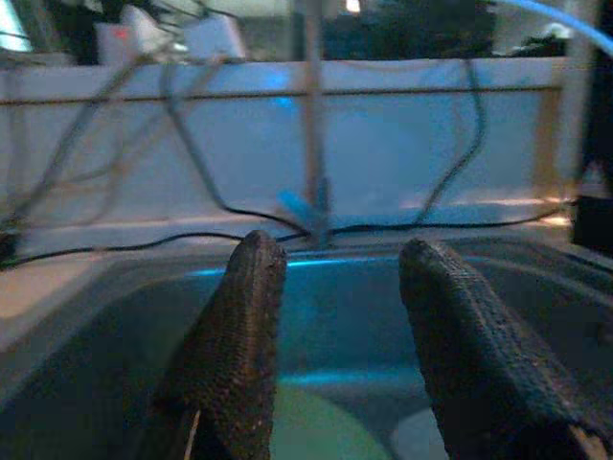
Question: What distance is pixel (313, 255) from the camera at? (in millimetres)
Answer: Approx. 477 mm

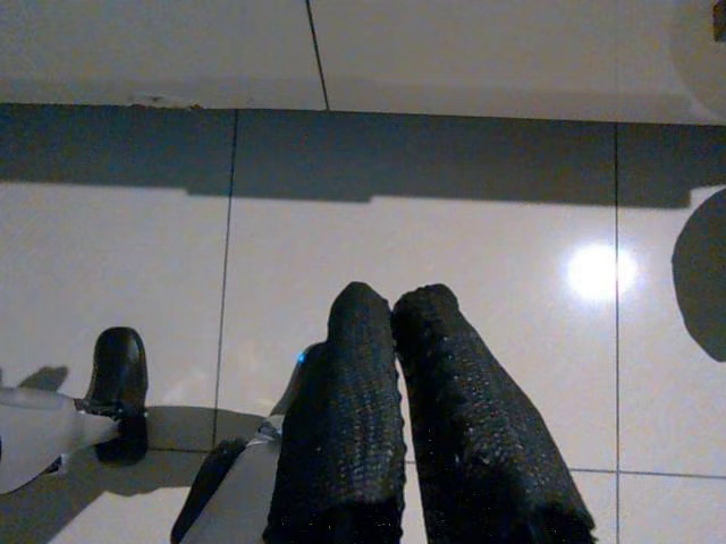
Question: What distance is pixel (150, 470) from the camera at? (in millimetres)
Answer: Approx. 631 mm

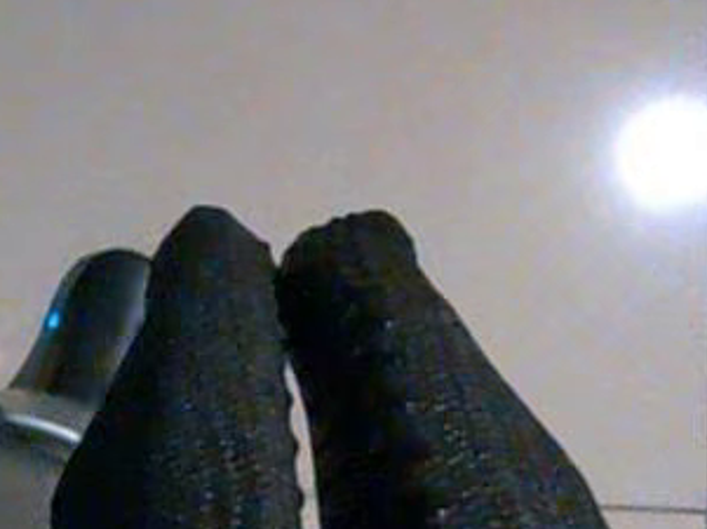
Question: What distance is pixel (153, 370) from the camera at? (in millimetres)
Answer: Approx. 68 mm

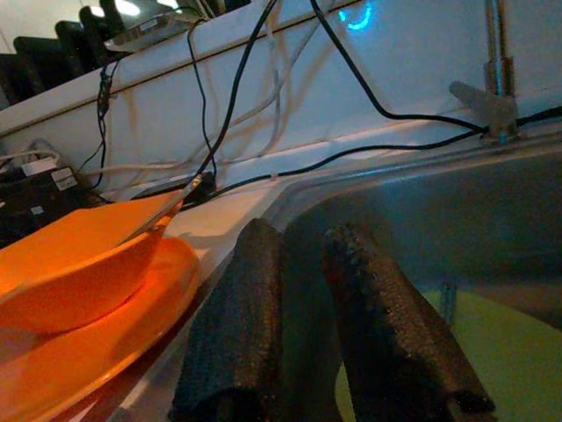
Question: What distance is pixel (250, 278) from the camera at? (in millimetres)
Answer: Approx. 70 mm

